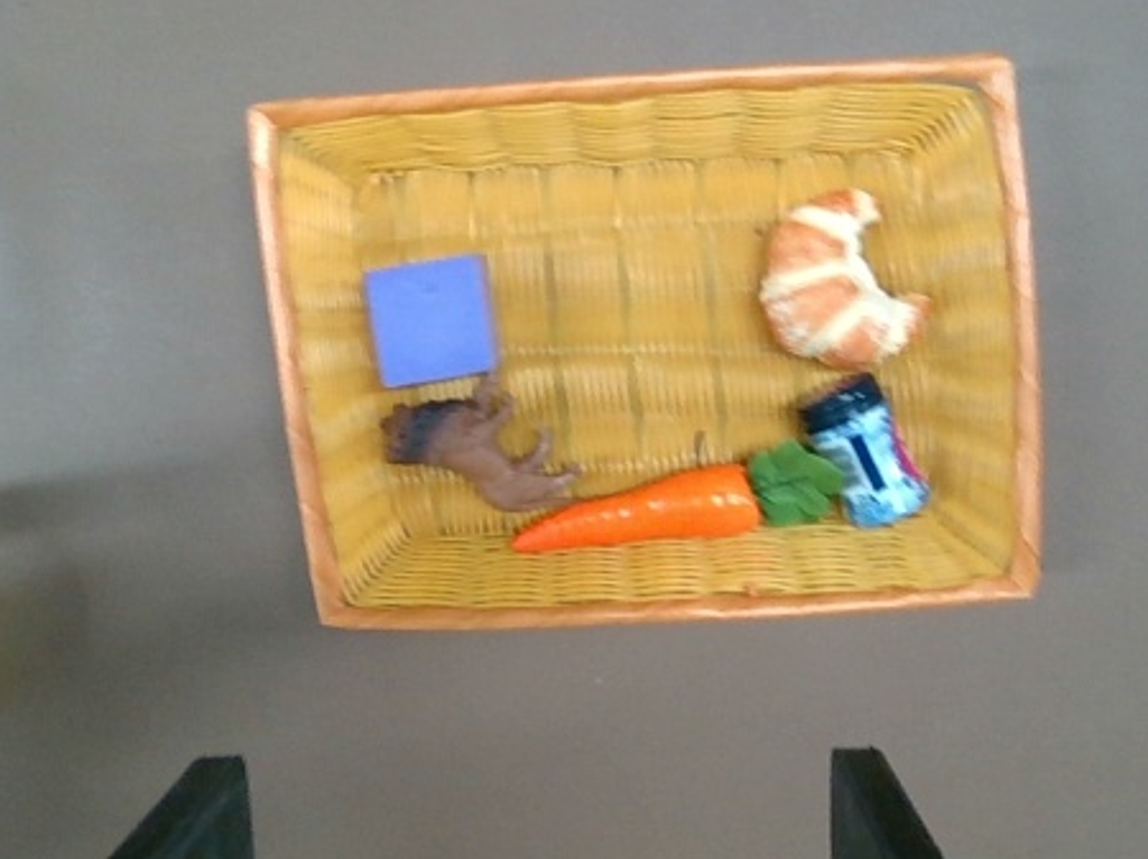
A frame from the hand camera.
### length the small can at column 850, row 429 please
~3.1 inches

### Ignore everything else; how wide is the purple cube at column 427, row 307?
~2.5 inches

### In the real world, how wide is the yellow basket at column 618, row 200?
~15.4 inches

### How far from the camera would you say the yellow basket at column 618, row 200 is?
~22.2 inches

